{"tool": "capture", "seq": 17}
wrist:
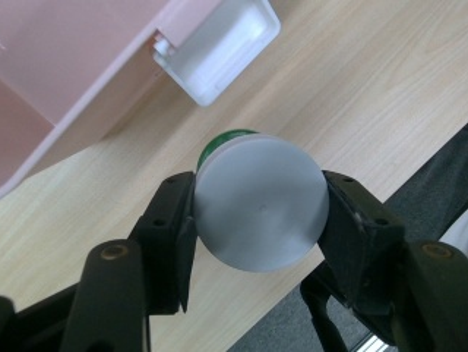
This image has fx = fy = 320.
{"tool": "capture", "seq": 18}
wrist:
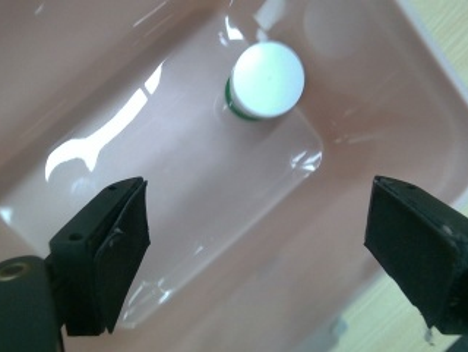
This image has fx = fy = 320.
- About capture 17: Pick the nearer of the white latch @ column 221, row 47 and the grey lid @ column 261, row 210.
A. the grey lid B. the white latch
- A.
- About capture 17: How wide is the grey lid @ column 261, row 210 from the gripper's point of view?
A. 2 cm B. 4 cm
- B.
